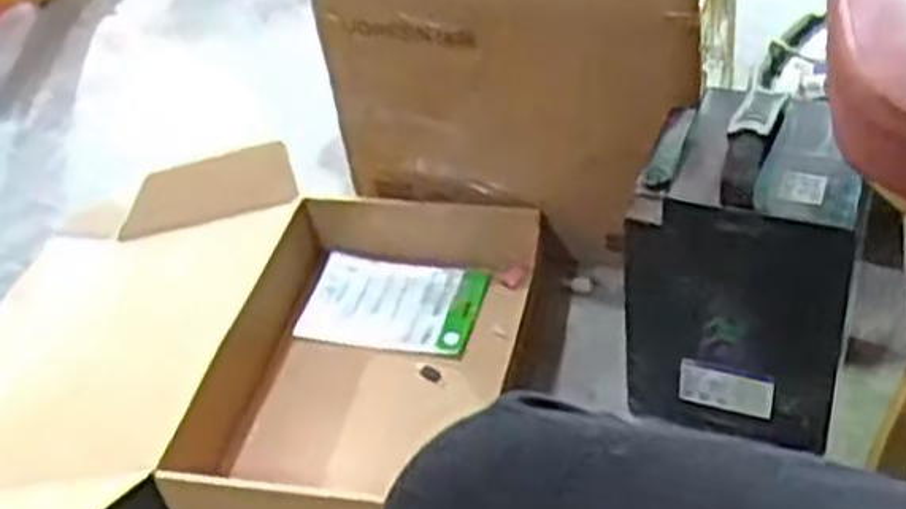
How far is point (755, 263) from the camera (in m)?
0.903
